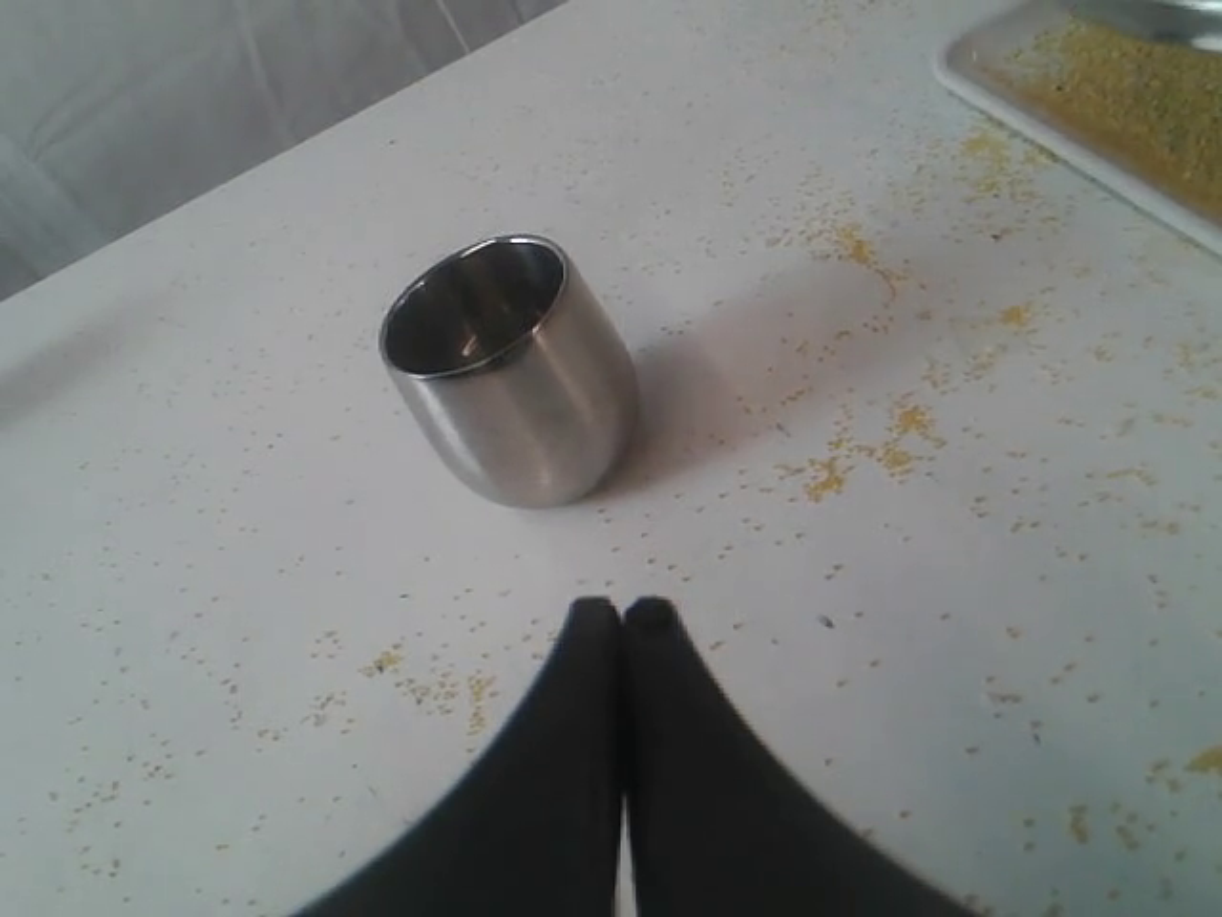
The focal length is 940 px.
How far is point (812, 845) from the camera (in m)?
0.067
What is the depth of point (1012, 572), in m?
0.252
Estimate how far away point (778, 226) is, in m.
0.397
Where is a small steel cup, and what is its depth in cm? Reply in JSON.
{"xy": [510, 373], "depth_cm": 27.9}
